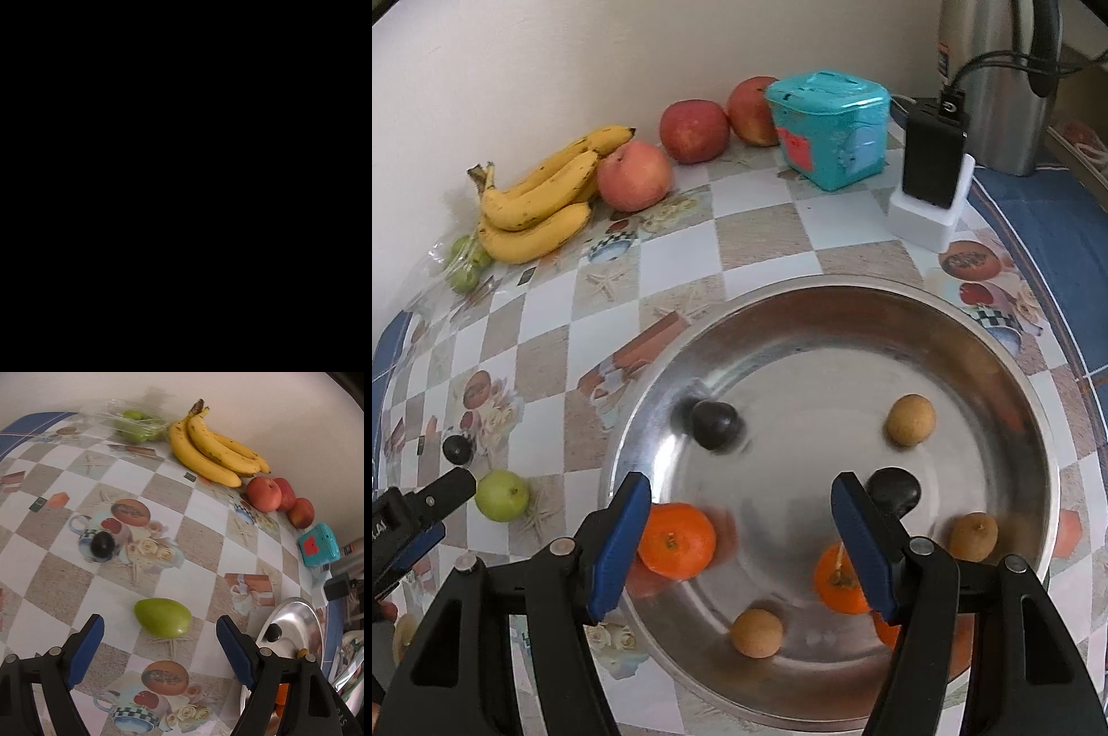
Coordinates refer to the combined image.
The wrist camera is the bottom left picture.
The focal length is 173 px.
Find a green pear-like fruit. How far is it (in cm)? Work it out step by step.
Position in the image: (162, 618)
Opposite edges: (135, 616), (191, 620)
Size in the image = √((191 − 135)² + (620 − 616)²) = 56 px
Actual size ≈ 5.1 cm
Distance = focal length × actual size / size in the image = 173 × 5.1 / 56 = 15.8 cm
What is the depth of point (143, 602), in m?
0.154
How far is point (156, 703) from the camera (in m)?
0.142
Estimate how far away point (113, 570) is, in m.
0.182
